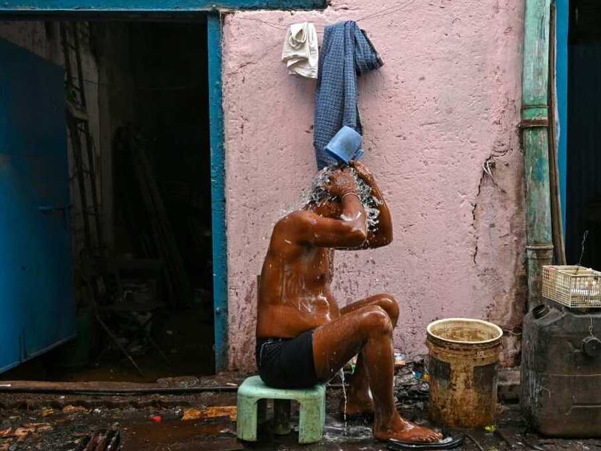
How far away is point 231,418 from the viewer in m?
3.82

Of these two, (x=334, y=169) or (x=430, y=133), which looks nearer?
(x=334, y=169)

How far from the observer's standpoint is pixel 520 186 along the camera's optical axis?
173 inches

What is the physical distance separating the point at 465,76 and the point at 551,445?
103 inches

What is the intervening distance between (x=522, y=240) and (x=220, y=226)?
2310 millimetres

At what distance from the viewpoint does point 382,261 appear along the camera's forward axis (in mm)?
4458

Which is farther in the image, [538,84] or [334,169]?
[538,84]

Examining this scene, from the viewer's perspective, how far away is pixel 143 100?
9702 millimetres

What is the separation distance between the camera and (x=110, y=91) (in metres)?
8.35

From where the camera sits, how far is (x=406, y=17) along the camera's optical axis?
432 centimetres

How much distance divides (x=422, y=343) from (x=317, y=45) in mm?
2389

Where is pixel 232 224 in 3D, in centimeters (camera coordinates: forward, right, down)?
(444, -51, -1)

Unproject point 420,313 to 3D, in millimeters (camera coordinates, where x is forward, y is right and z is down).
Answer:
(4479, 923, 675)

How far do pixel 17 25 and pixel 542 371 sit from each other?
17.1 feet

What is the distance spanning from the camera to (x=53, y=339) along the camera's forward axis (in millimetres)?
5644

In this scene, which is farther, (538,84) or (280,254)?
(538,84)

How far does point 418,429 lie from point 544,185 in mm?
2038

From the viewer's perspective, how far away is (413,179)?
441 cm

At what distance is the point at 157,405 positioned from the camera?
13.4 ft

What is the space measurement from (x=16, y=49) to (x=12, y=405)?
2.98 m

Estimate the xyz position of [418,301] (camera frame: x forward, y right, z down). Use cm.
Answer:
(447, 91, 59)
